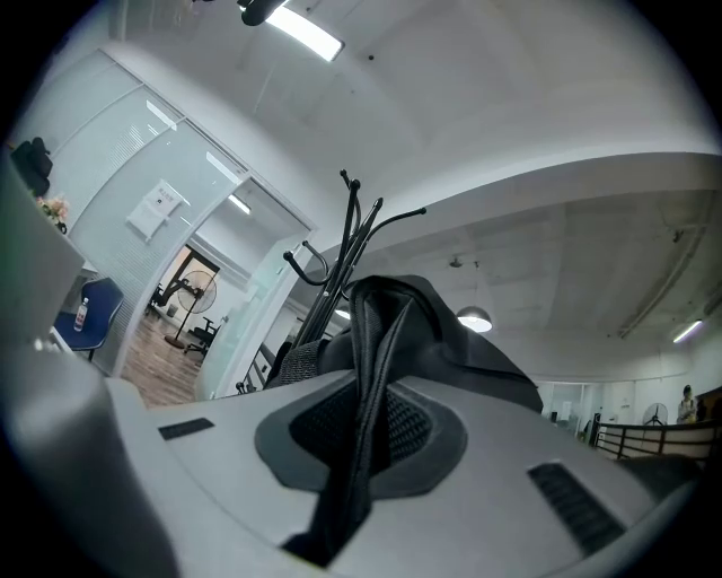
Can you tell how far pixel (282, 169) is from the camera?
The depth is 61.6 in.
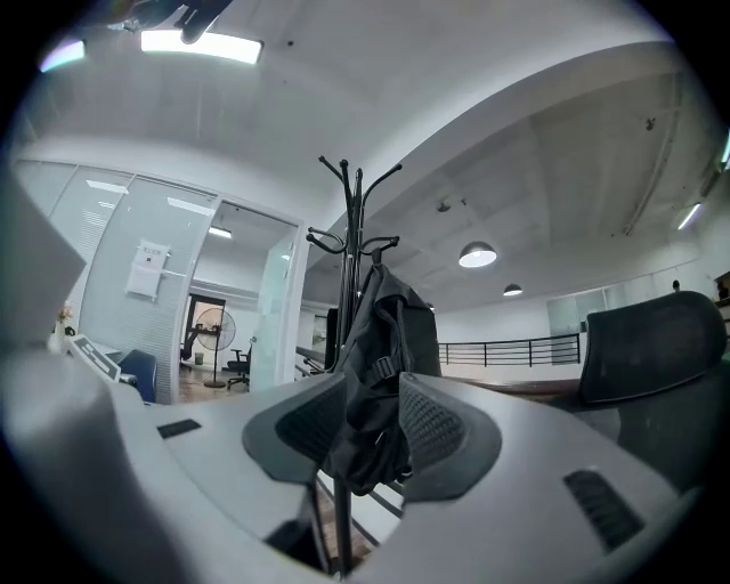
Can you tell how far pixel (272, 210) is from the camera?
The depth is 63.5 in.
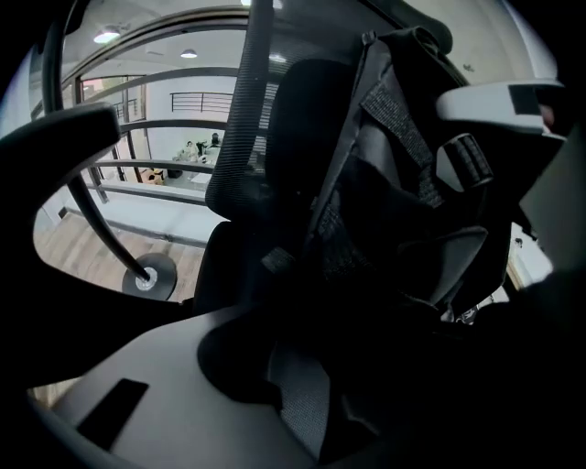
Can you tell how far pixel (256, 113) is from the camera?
The depth is 5.4 in.
